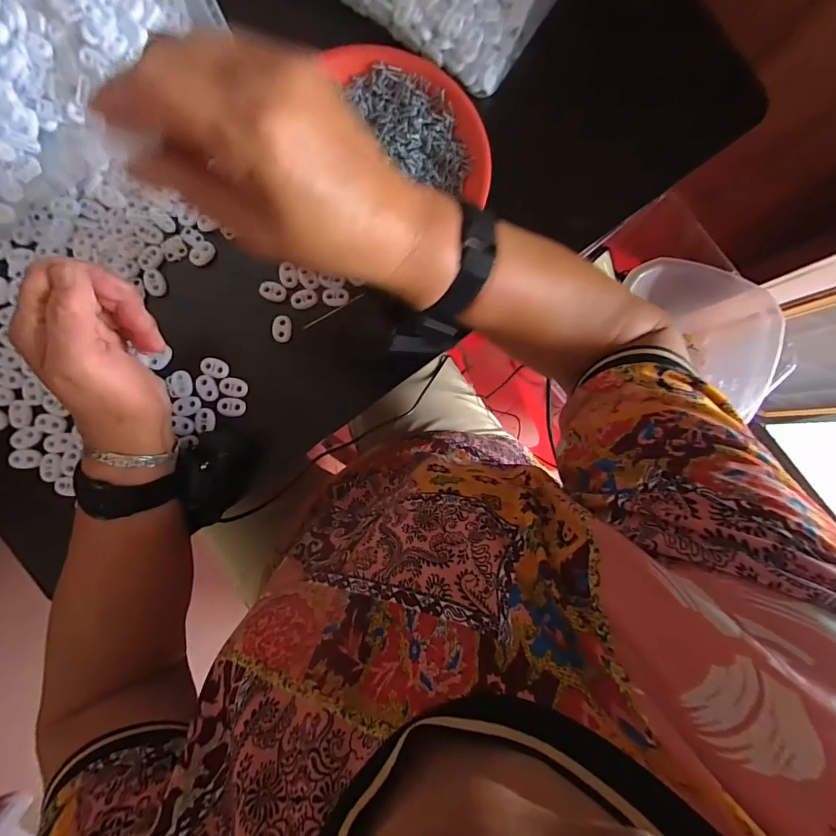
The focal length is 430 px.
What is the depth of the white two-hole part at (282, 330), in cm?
36.5
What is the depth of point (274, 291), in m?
0.363
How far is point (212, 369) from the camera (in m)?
0.356
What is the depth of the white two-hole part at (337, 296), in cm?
37.1
